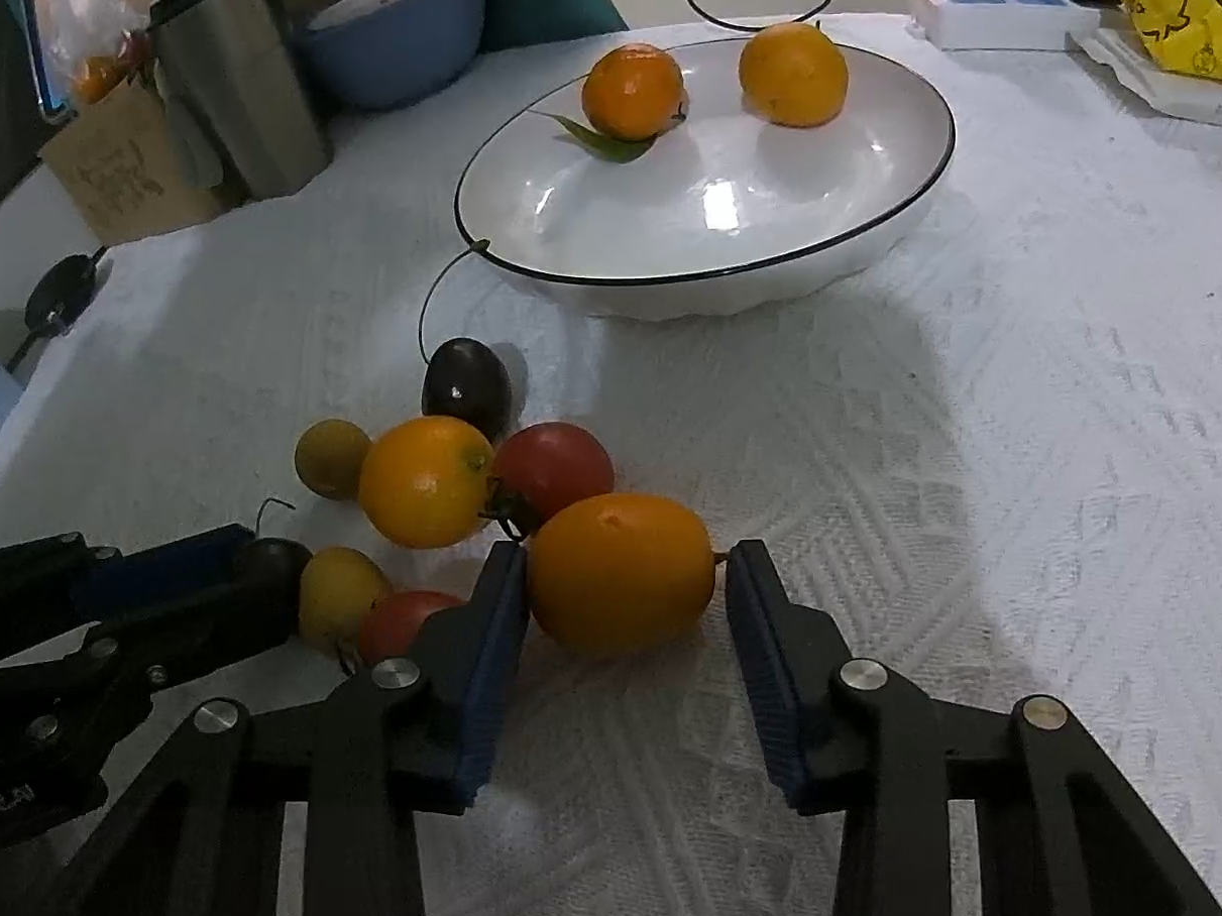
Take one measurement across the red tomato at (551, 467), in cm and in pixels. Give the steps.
Physical span ≈ 2.7 cm
Opposite edges: (489, 500), (600, 443)
Span in pixels = √((600 − 489)² + (500 − 443)²) = 125 px
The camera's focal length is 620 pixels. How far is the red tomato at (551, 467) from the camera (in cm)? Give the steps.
Depth = focal length × physical span / span in pixels = 620 × 2.7 / 125 = 13.4 cm
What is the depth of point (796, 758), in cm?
6.7
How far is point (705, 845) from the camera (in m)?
0.092
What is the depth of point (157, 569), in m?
0.121
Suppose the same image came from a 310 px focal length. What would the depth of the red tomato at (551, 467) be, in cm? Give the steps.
Depth = focal length × physical span / span in pixels = 310 × 2.7 / 125 = 6.7 cm
